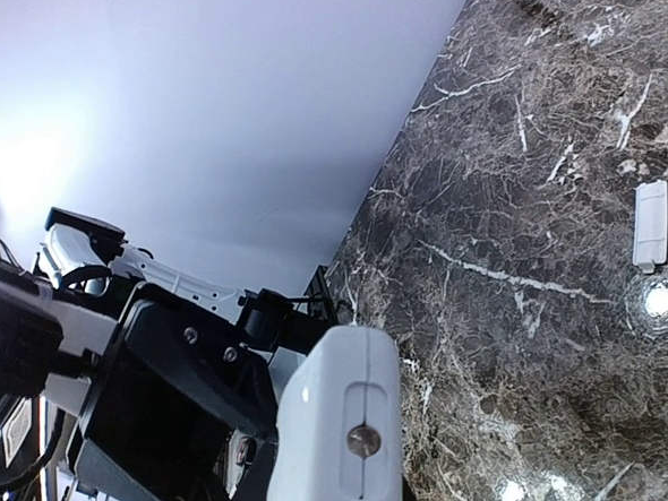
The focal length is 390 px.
depth of the point at (203,127): 0.66 metres.
estimated depth of the point at (491,179): 0.37 metres.
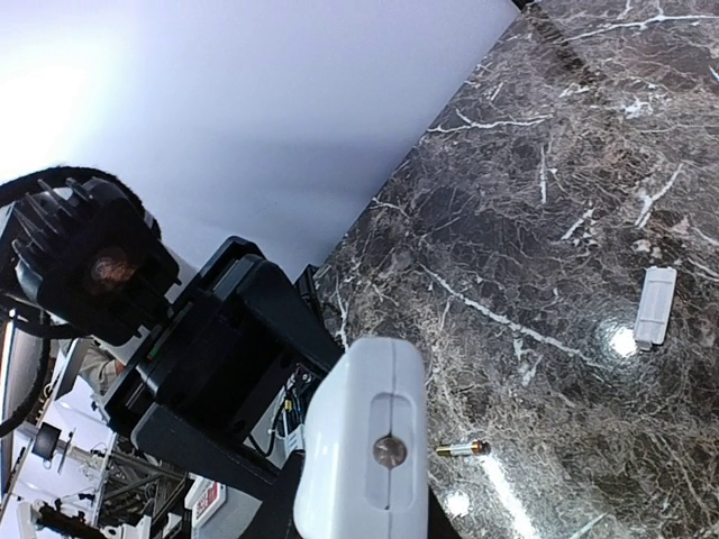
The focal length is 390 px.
depth of the point at (218,389): 0.15 metres.
estimated depth of the point at (233,110): 0.62 metres.
